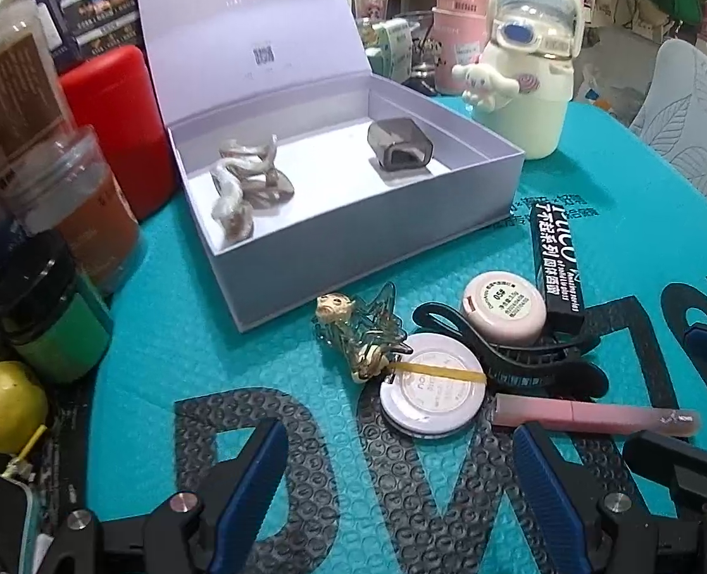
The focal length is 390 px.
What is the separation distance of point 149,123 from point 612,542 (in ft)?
1.240

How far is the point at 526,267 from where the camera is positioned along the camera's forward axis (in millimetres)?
247

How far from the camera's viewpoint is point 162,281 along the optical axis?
0.256m

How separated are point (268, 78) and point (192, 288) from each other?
0.227 m

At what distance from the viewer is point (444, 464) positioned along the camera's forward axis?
16.1cm

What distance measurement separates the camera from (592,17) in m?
1.390

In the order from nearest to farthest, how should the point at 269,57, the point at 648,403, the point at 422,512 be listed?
the point at 422,512
the point at 648,403
the point at 269,57

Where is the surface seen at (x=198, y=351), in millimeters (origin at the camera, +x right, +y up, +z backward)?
(-92, -36, -213)

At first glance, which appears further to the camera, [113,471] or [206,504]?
[113,471]

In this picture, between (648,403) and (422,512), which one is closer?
(422,512)

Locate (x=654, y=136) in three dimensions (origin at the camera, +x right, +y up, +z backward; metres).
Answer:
(0.470, 0.260, -0.452)

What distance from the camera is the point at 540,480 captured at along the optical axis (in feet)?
0.265

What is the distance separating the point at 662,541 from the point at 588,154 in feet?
1.455

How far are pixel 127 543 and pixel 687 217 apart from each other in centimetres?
48.6

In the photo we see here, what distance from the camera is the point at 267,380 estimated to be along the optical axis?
0.649ft

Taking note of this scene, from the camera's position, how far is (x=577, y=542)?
0.055 meters

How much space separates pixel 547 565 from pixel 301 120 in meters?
0.417

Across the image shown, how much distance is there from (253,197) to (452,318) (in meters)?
0.185

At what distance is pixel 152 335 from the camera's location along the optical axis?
8.81 inches

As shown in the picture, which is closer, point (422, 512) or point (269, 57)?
point (422, 512)

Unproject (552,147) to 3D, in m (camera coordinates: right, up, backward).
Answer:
(0.199, 0.149, -0.344)

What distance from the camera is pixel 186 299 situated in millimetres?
242

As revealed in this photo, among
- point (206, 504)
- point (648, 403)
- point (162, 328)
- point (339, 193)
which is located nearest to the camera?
point (206, 504)
